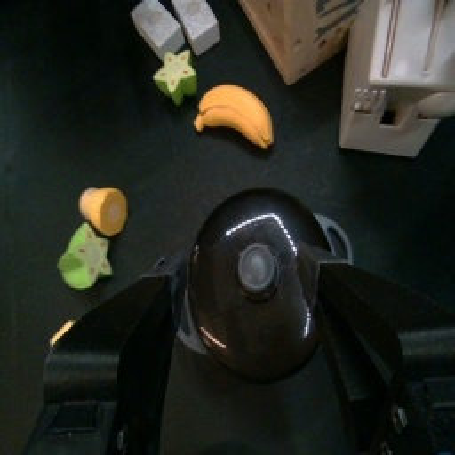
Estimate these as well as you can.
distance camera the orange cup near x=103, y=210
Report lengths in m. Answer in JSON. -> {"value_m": 0.29}
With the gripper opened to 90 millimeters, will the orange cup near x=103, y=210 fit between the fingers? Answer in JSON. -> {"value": true}
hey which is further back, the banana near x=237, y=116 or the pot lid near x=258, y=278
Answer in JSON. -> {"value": "banana"}
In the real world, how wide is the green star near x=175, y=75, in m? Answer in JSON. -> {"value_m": 0.05}
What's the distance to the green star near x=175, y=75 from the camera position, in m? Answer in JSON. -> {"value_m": 0.32}
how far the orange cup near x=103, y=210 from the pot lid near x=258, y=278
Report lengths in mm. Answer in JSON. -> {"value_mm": 182}
